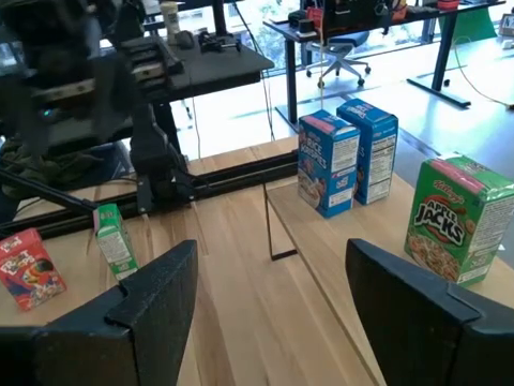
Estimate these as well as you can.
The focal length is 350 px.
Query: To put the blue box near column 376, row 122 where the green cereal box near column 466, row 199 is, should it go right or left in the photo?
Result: right
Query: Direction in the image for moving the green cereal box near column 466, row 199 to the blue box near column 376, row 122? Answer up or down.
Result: up
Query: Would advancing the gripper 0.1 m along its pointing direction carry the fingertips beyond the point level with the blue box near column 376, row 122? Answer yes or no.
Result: no
